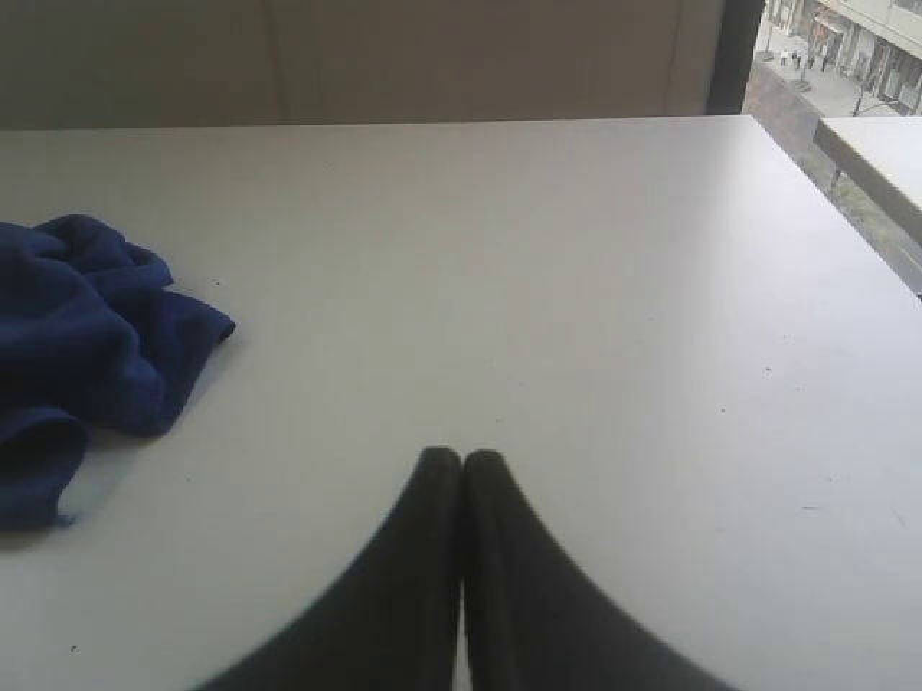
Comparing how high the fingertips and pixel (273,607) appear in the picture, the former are higher.
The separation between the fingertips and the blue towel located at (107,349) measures 30.0 cm.
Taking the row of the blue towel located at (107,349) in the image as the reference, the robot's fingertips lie below it.
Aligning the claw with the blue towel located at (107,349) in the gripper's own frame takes 17.5 cm to the left and 7.1 cm down.
